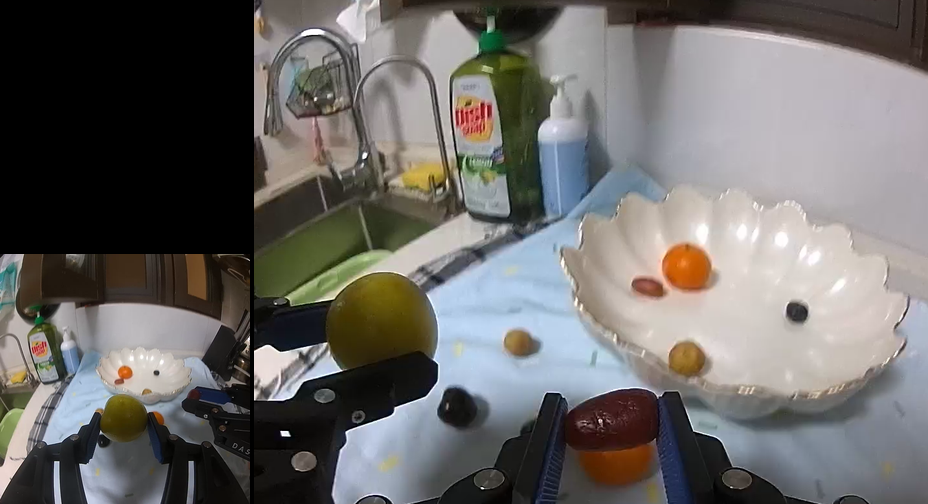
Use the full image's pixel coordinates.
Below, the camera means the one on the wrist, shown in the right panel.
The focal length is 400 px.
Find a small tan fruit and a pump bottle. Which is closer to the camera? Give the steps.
Small tan fruit: at (686, 356), depth: about 27.4 cm
Pump bottle: at (564, 158), depth: about 44.8 cm
Comparison: 27.4 < 44.8
Closer: small tan fruit
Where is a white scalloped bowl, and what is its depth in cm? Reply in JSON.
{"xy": [852, 368], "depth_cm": 24.4}
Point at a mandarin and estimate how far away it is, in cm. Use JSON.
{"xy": [686, 266], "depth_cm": 35.7}
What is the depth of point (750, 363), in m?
0.295
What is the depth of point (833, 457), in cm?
22.4
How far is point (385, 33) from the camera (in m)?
0.576
